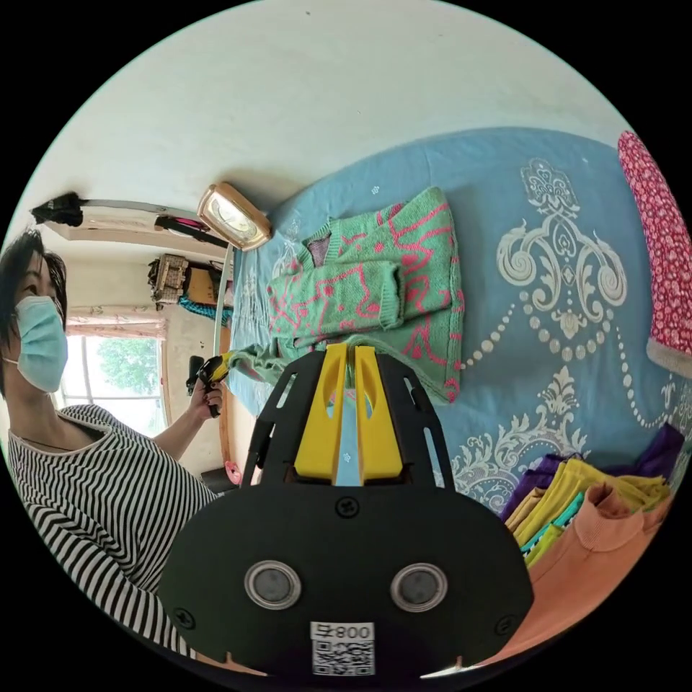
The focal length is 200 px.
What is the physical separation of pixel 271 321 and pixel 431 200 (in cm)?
54.5

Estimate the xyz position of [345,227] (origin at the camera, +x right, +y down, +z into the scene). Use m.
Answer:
(-0.009, -0.283, 0.416)

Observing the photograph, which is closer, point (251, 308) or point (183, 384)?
point (251, 308)

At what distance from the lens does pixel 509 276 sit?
0.758 ft

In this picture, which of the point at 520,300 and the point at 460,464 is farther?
the point at 460,464

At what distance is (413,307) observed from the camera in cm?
32.1

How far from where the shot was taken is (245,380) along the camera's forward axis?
0.837m

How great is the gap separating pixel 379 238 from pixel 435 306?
0.567 feet

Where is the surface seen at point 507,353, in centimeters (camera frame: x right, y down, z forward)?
(22.8, 0.4, 23.9)

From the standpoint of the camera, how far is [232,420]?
281.5 cm

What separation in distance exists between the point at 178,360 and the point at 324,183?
2.881 metres

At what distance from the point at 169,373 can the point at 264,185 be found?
9.181 ft

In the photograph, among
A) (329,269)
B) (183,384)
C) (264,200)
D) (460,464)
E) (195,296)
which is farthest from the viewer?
(183,384)

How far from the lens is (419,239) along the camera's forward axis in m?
0.301

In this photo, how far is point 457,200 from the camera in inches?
10.52

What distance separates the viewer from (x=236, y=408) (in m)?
2.688

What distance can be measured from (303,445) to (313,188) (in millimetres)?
744

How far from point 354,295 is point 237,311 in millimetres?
802

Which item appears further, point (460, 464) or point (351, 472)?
point (351, 472)

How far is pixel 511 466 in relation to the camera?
21.9 cm

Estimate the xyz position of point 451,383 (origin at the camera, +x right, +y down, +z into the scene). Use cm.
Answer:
(15.9, 5.1, 28.9)

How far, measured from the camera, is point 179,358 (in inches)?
85.91

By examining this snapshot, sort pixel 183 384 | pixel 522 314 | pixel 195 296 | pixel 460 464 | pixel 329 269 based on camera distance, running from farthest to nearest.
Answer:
1. pixel 183 384
2. pixel 195 296
3. pixel 329 269
4. pixel 460 464
5. pixel 522 314
